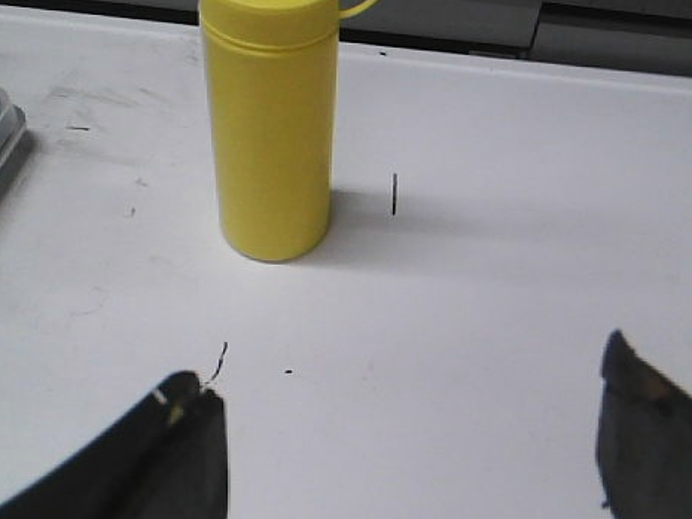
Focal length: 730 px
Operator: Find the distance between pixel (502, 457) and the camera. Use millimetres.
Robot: 356 mm.
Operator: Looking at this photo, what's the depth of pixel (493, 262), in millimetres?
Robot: 438 mm.
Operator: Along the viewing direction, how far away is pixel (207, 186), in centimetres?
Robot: 46.4 cm.
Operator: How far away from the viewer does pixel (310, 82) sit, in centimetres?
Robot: 33.2 cm.
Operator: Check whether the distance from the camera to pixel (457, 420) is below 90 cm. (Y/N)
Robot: Y.
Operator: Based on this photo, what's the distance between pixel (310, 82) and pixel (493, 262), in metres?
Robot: 0.171 m.
